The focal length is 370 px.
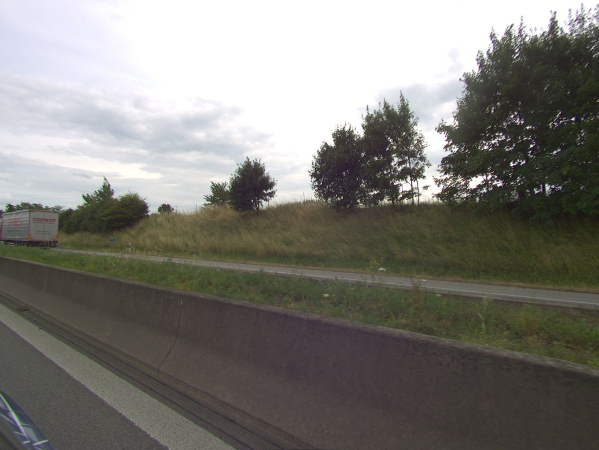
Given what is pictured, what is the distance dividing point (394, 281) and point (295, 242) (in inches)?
555

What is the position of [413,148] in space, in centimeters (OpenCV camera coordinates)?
(726, -476, 2370)

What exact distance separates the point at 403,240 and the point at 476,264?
5174mm

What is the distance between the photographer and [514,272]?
1641 centimetres

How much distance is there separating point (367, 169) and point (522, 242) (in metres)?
10.5

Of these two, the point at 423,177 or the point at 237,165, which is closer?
the point at 423,177

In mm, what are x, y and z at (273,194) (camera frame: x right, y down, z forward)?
(-2493, -2842, 36211)

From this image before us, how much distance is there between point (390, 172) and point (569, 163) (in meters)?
10.9

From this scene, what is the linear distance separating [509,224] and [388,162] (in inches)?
327

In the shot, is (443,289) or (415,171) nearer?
(443,289)

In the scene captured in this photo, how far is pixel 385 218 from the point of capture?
84.6 feet

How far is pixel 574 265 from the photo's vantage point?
50.1 feet

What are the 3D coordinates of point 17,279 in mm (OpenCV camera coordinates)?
(-6478, 1204, 8704)

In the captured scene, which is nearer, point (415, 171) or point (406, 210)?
point (415, 171)

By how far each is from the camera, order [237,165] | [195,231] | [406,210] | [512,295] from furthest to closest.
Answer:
[195,231]
[237,165]
[406,210]
[512,295]

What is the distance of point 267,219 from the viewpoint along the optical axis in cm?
3470

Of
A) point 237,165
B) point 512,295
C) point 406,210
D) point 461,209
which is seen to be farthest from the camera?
point 237,165

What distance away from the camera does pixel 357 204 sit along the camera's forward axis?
27.4 metres

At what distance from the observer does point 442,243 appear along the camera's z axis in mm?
20469

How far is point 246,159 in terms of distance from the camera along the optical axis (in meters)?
35.3

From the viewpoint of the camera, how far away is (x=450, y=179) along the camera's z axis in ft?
78.2

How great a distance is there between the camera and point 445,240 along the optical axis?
20683 mm

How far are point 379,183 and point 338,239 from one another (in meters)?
4.61
